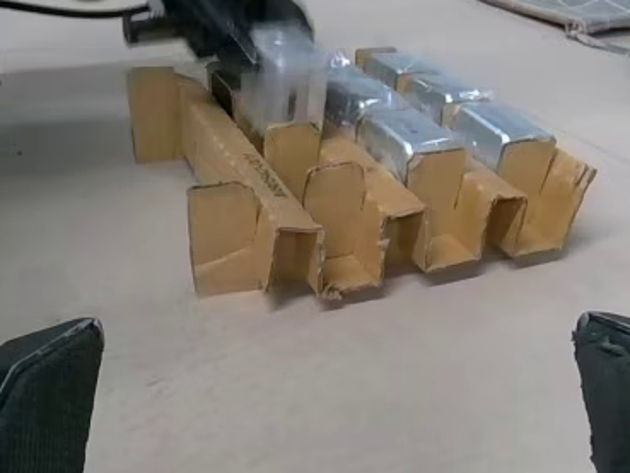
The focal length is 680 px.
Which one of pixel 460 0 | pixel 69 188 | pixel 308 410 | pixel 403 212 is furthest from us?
pixel 460 0

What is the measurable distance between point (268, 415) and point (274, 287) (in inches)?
2.75

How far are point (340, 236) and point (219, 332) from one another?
6.2 cm

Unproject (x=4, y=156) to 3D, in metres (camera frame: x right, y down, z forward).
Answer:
(-0.172, -0.045, 0.366)

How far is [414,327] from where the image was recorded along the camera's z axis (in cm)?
25.6

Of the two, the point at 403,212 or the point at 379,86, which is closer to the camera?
the point at 403,212

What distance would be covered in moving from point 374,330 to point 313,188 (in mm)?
58

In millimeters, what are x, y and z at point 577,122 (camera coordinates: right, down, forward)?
(171, -74, 458)

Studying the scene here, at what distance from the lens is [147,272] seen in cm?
27.9

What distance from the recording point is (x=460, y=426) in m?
0.212

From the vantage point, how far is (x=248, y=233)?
0.252 m

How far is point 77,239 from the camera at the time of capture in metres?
0.298

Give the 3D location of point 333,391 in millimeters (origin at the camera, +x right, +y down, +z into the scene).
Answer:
(6, 52, 223)

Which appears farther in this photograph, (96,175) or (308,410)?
(96,175)

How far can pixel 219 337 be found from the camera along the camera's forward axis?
9.63 inches

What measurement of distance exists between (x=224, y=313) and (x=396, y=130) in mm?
109

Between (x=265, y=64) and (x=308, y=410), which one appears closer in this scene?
(x=308, y=410)

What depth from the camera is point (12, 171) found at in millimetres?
350

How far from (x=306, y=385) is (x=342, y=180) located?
0.270ft

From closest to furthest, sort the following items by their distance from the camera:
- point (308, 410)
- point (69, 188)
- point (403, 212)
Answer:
point (308, 410) < point (403, 212) < point (69, 188)

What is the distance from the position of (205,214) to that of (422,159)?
91mm

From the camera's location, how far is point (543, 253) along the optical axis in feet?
1.009

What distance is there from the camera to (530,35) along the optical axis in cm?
64.0
